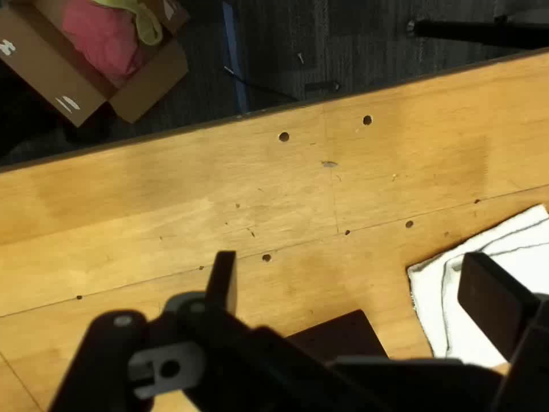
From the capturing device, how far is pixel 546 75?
408 mm

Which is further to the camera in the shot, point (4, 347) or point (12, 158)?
point (12, 158)

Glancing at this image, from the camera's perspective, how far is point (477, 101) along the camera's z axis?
408 mm

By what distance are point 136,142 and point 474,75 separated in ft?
1.044

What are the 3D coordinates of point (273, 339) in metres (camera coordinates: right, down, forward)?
(0.000, 0.030, 0.094)

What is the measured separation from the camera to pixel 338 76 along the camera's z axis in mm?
1317

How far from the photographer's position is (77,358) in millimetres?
93

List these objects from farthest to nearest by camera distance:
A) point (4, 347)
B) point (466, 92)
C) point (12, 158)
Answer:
point (12, 158)
point (4, 347)
point (466, 92)

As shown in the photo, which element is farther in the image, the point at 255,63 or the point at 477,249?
the point at 255,63

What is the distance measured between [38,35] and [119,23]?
188 millimetres

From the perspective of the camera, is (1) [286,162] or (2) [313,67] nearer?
(1) [286,162]

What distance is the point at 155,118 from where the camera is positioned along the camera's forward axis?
127.6cm

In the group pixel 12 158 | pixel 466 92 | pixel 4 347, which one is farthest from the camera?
pixel 12 158

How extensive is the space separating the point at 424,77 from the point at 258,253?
9.30 inches

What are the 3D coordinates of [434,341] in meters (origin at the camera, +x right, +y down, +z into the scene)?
(0.206, 0.175, 0.542)

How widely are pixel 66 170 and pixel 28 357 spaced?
227 mm

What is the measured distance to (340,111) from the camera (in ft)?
1.282

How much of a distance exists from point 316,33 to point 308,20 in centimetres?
4.4

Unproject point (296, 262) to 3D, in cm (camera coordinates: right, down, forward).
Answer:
(2.4, 6.2, 45.5)

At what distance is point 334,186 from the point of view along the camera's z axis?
422mm

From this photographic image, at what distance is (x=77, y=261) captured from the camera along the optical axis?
412 mm

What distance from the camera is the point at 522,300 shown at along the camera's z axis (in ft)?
0.411

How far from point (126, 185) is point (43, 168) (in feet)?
0.234
